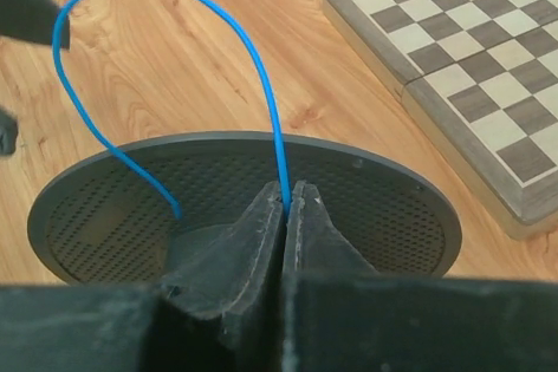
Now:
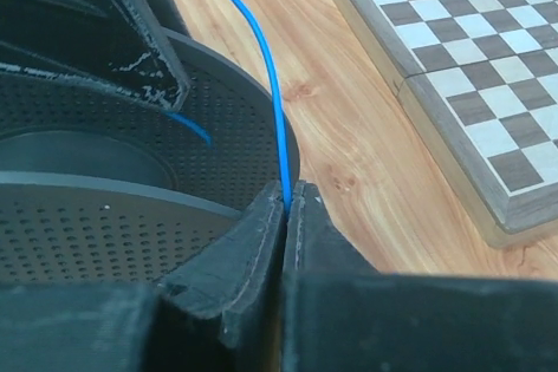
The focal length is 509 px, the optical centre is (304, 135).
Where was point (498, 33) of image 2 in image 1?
[492, 19]
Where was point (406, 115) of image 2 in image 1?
[412, 120]
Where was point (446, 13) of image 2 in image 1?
[437, 9]
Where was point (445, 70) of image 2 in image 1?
[442, 69]
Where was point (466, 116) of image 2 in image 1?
[469, 112]
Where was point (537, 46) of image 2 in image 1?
[534, 24]
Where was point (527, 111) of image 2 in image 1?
[531, 95]
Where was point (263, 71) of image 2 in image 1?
[265, 102]
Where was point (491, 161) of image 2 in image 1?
[500, 154]
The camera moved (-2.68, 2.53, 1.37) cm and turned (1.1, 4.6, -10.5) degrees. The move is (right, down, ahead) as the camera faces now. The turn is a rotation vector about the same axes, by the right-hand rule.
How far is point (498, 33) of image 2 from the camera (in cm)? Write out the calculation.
In image 1: (492, 19)
Lens distortion: small
With the camera's turn undone = (492, 19) rotated by (-1.1, -4.6, 10.5) degrees = (463, 64)
Shift in x = 463 - 498 = -35 px
Pixels from centre = 463 - 304 = 159 px
Depth = (focal length * move right - pixels from centre * move ahead) / shift = (509 * (-2.68) - 159 * 1.37) / (-35) = (-1364.12 - 217.83) / (-35) = -1581.95 / (-35) = 45.2 cm
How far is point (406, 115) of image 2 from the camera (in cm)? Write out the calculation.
In image 1: (412, 120)
Lens distortion: small
With the camera's turn undone = (412, 120) rotated by (-1.1, -4.6, 10.5) degrees = (370, 146)
Shift in x = 370 - 406 = -36 px
Pixels from centre = 370 - 304 = 66 px
Depth = (focal length * move right - pixels from centre * move ahead) / shift = (509 * (-2.68) - 66 * 1.37) / (-36) = (-1364.12 - 90.42) / (-36) = -1454.54 / (-36) = 40.4 cm
